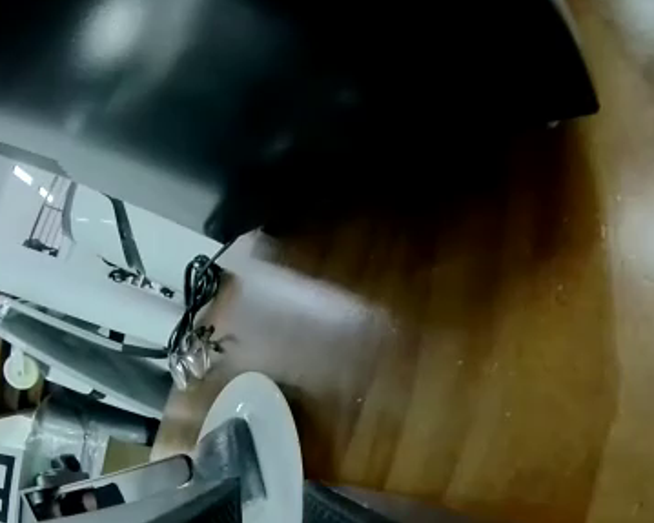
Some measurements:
> What distance is pixel (x=84, y=215) from the camera at? A rough figure will do.
1015 millimetres
> Estimate the distance between the camera and pixel (x=277, y=476). A rough figure will do.
145 millimetres
> Which object lies further away from the lens, pixel (x=401, y=438) or pixel (x=459, y=292)?
pixel (x=459, y=292)
> Is pixel (x=146, y=330) out past 380 millimetres from the camera? (Y/N)
Y
